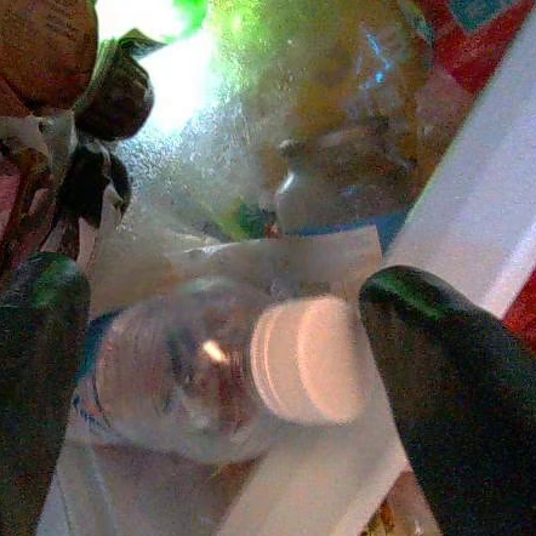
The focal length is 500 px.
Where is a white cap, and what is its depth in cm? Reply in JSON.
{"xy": [311, 355], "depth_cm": 10.1}
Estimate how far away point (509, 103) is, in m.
0.110
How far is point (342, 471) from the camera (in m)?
0.109
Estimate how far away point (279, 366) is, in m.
0.104
